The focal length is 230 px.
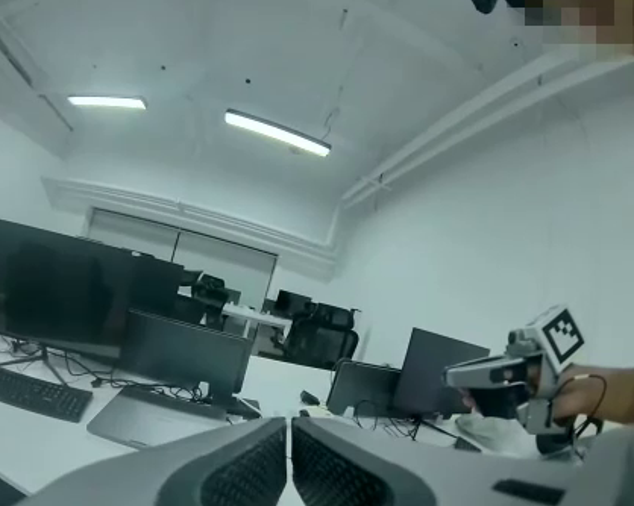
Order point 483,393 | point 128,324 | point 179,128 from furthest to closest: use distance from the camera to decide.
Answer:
point 179,128, point 128,324, point 483,393

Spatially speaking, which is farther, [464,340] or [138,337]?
[464,340]

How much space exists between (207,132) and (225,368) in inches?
149.99

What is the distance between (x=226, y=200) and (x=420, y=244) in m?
2.870

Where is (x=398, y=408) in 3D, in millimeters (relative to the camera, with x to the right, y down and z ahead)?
(358, 623, 787)

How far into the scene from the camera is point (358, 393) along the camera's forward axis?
0.858 metres

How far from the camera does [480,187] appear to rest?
1.814 meters

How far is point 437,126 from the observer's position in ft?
5.940

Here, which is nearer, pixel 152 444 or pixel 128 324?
pixel 152 444

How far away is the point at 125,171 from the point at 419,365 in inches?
185.32

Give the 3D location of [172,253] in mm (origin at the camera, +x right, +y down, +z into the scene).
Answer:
(-2543, -75, 3587)

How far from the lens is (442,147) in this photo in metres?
2.015

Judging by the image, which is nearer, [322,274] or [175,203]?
[175,203]

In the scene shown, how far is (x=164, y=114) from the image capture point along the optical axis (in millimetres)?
2965

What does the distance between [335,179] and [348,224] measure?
0.801 m

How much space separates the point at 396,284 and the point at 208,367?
216.7 cm

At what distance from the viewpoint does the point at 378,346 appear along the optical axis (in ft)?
7.645

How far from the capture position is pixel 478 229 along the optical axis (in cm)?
171.3

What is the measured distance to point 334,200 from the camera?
402.5 centimetres

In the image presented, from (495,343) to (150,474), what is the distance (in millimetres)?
1800

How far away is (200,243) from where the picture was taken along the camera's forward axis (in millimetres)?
3775

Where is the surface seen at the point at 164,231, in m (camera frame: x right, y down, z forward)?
(-2.694, -0.499, 3.605)

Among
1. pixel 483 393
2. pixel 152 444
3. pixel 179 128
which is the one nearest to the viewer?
pixel 483 393
